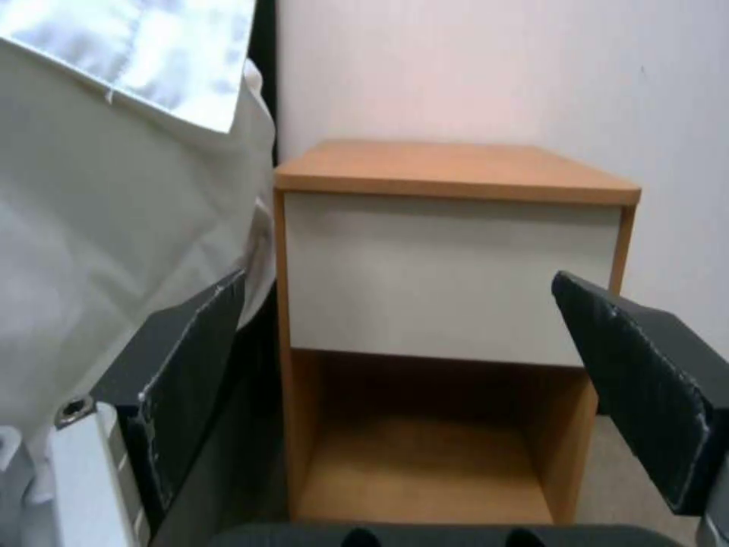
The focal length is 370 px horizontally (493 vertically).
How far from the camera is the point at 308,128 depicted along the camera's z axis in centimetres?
70.4

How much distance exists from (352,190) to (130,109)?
222 mm

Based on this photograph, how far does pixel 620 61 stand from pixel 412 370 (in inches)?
22.36

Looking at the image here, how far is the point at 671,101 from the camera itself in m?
0.636

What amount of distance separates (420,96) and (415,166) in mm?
286

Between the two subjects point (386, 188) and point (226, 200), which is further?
point (386, 188)

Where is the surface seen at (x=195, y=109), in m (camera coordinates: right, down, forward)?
(-0.063, -0.046, 0.138)

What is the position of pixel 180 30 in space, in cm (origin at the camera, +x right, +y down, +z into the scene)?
(-6.8, -6.8, 13.7)

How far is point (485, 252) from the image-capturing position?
39.5 centimetres

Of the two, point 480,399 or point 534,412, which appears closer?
point 534,412

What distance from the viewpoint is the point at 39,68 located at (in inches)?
5.15

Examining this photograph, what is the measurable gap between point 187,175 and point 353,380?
0.566 metres

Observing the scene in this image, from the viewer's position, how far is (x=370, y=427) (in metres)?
0.651

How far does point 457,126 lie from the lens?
0.679 m

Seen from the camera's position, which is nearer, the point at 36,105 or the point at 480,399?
the point at 36,105

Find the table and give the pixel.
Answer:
[456, 171]

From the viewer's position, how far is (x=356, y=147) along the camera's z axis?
1.903 feet

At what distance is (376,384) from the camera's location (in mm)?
738
